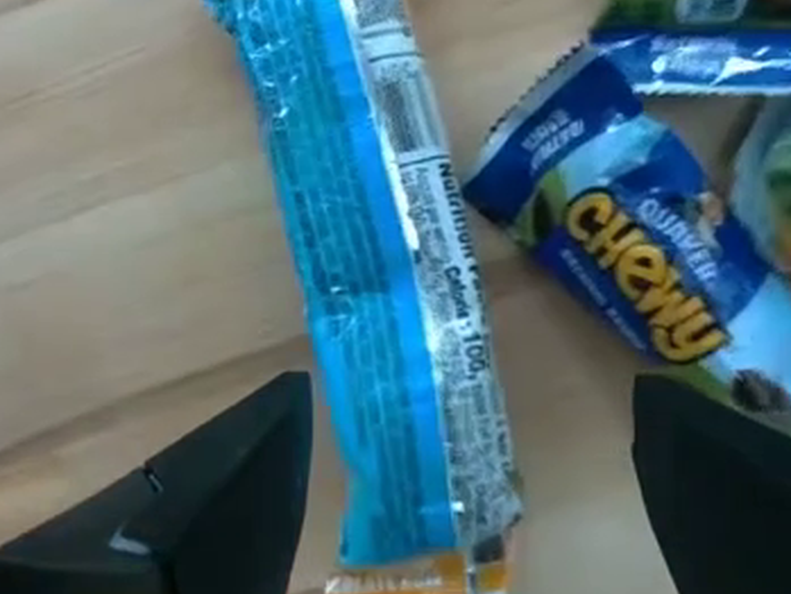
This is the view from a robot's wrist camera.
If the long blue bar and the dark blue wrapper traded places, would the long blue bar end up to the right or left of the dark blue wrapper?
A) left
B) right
B) right
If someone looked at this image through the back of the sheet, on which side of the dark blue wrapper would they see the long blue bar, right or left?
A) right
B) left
A) right
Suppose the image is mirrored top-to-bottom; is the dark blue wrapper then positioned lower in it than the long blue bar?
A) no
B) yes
B) yes
